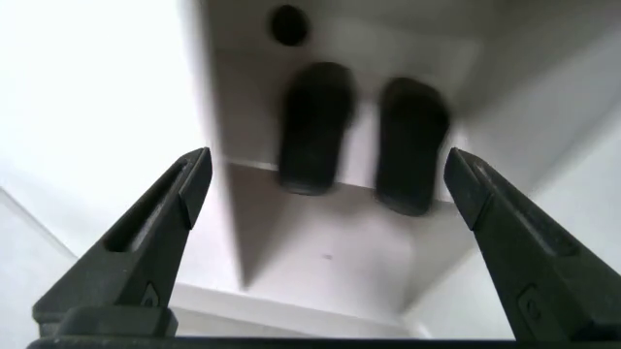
Input: Q: distance between pixel (298, 180) and pixel (434, 107) (cm)?
Output: I get 16.2 cm.
Input: Q: distance between pixel (450, 74) and the black slippers at (315, 136) (cm)?
Output: I get 18.2 cm.
Input: Q: distance between pixel (233, 72) and pixel (548, 289) (cm)?
Output: I get 38.5 cm.
